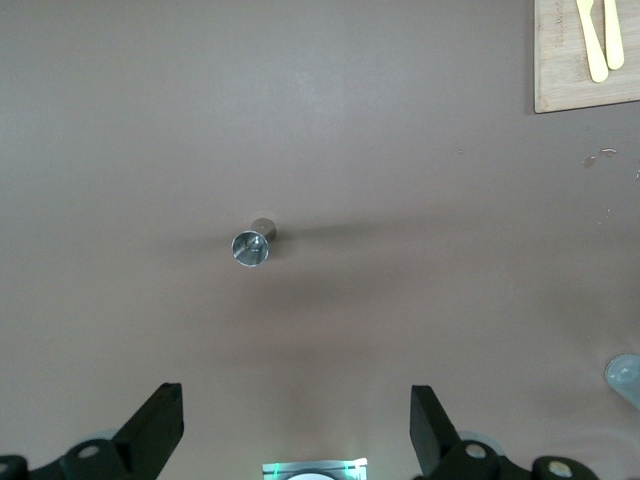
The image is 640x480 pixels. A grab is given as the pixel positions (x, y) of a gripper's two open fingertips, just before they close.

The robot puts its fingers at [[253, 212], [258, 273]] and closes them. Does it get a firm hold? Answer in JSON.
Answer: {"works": true}

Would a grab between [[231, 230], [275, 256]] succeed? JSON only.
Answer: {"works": true}

